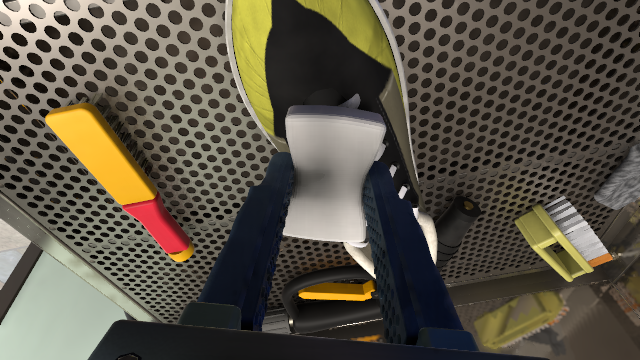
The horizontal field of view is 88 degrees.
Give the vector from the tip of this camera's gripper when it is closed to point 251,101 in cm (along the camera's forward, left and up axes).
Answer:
(3.6, 4.7, 4.4)

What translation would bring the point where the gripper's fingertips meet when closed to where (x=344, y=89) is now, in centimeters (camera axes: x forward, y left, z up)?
(1.6, -0.9, 4.6)

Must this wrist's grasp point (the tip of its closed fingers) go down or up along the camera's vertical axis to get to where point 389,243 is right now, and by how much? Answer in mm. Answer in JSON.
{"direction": "down", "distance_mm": 24}

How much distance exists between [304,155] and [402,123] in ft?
0.289

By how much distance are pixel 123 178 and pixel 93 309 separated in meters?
0.648

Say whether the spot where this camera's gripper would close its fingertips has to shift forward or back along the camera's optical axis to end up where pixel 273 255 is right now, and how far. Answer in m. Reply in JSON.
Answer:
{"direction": "back", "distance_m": 0.063}

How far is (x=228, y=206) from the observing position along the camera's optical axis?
0.332 m

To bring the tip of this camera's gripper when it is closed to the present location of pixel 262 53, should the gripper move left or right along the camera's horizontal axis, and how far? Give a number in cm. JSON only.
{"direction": "left", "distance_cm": 3.5}

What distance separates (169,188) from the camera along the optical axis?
0.308 m

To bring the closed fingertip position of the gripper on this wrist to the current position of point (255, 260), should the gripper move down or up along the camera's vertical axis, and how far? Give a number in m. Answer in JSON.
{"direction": "down", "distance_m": 0.026}

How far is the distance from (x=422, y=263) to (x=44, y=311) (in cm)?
95.5

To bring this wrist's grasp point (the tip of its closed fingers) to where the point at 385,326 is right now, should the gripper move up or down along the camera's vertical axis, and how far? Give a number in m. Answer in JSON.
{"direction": "down", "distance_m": 0.046}

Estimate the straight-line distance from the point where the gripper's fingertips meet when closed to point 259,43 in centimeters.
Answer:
7.6

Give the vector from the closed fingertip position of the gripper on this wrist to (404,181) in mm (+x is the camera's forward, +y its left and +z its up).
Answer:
(45, -50, -5)

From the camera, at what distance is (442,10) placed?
222 millimetres

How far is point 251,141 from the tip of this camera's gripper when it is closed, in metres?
0.131

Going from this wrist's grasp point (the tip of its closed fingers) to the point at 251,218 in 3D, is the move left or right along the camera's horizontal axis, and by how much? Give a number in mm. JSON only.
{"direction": "left", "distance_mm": 27}

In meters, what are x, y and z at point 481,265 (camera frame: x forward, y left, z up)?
(0.500, -0.243, -0.129)

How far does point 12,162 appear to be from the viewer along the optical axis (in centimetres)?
29.6

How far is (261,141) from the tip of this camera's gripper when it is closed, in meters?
0.129
